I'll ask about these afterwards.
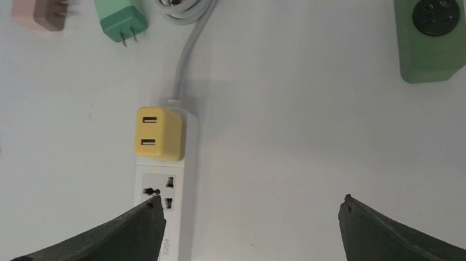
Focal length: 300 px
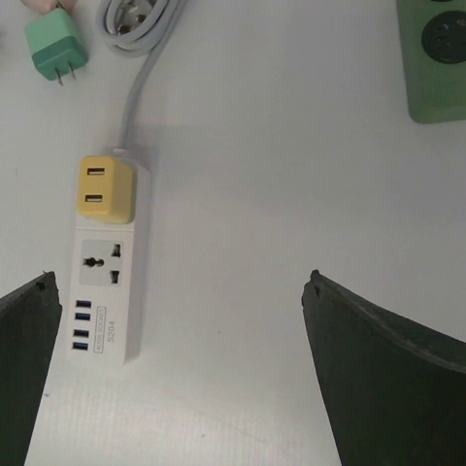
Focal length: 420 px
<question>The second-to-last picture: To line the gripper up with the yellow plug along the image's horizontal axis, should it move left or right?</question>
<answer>Left</answer>
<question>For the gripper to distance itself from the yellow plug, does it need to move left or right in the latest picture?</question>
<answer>Right</answer>
